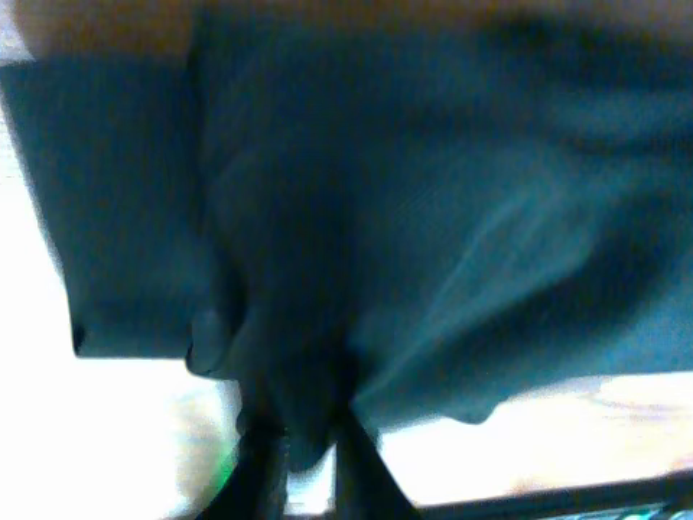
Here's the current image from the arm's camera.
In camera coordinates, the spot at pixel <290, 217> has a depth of 16.3 centimeters.
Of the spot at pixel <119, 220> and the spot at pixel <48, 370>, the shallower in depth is the spot at pixel <119, 220>.
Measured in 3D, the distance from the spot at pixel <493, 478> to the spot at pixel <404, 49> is 35.9 centimeters.
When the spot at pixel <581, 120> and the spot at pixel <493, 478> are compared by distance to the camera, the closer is the spot at pixel <581, 120>.
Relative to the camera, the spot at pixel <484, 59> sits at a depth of 15.8 centimeters.
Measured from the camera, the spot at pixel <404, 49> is 15.0 centimeters away.
